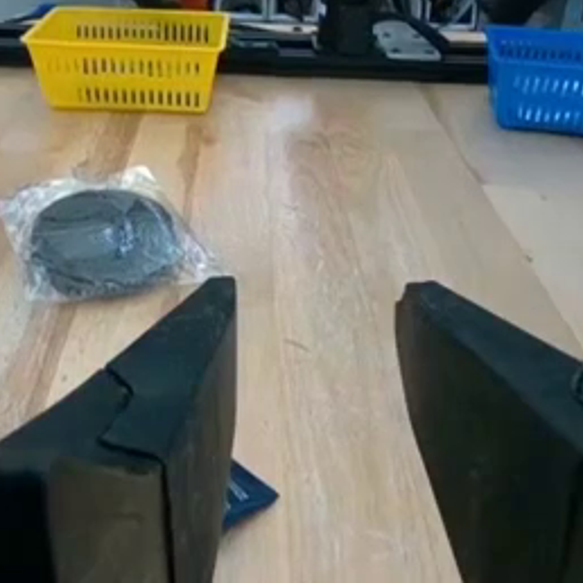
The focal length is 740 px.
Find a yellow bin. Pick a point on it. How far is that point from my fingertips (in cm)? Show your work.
Where the fingertips would meet: pixel (312, 310), depth: about 10.9 cm
Yellow bin: pixel (120, 59), depth: about 55.9 cm
Forward = object depth - fingertip depth = 55.9 - 10.9 = 45.0 cm
Right of the fingertips: about -10.2 cm
Down from the fingertips: about -11.3 cm
Straight-line distance = sqrt(forward^2 + right^2 + down^2) = sqrt(45.0^2 + (-10.2)^2 + (-11.3)^2) = 47.5 cm
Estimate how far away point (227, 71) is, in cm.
67.6
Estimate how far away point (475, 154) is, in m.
0.534
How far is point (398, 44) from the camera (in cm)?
69.4
